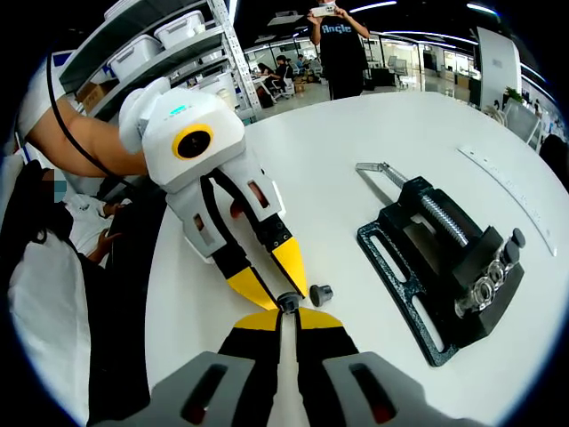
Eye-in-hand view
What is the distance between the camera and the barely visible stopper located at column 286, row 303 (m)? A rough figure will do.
About 0.13 m.
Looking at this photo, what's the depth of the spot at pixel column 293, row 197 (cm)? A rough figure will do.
About 24 cm.
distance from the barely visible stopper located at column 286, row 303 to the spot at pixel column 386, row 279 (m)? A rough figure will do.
About 0.09 m.
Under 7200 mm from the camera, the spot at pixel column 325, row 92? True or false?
True.
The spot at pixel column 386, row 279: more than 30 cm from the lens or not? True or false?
False.
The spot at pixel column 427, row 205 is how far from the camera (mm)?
About 135 mm.
